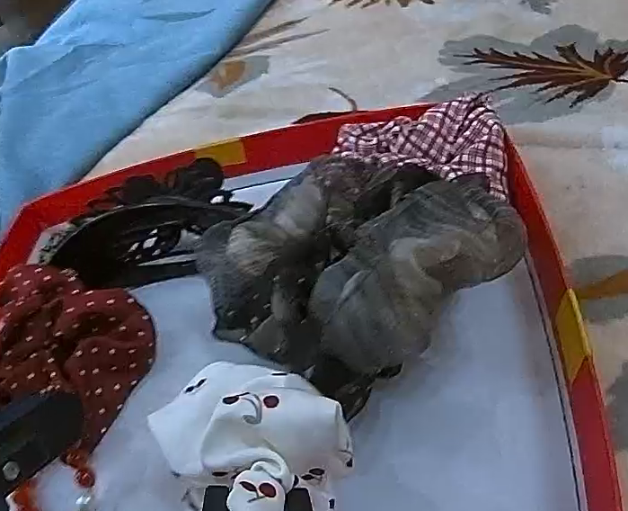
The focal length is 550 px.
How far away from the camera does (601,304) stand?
0.185 meters

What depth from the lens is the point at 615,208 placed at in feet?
0.700

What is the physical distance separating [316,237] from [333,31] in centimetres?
28.6

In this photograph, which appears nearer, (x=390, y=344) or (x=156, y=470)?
(x=390, y=344)

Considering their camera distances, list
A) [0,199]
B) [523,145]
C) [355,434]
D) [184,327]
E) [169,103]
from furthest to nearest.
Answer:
[169,103] → [0,199] → [523,145] → [184,327] → [355,434]

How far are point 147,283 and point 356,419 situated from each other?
0.395 feet

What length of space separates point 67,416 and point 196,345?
64mm

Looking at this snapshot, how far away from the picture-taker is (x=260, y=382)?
0.129 metres

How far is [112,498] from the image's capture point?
0.553ft

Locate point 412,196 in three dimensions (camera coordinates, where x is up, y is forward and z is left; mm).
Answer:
(16, 148, -27)

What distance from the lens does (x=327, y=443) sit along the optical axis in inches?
4.86

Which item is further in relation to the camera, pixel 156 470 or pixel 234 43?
pixel 234 43

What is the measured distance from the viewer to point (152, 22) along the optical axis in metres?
0.531

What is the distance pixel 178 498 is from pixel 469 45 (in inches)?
12.69

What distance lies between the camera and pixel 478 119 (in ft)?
0.709

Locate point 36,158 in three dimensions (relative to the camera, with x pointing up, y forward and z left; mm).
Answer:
(77, 362, 197)

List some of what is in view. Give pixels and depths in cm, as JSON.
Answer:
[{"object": "white cherry-print scrunchie", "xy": [258, 424], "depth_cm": 11.9}]

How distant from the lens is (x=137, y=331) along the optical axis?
8.08 inches
